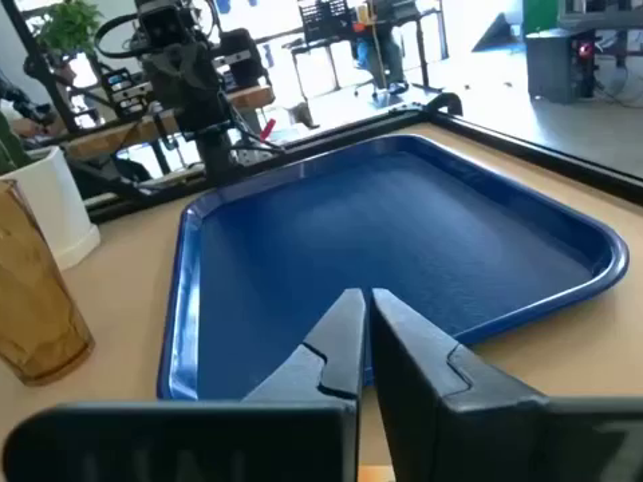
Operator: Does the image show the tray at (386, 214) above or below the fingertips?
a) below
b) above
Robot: b) above
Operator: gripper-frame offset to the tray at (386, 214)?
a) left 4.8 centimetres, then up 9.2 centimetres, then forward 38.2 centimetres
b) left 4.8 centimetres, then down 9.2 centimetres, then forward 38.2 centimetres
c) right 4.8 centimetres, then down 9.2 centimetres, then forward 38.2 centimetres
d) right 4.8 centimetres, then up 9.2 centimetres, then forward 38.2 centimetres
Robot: c) right 4.8 centimetres, then down 9.2 centimetres, then forward 38.2 centimetres
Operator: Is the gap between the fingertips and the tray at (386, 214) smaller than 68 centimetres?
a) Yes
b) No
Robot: a) Yes
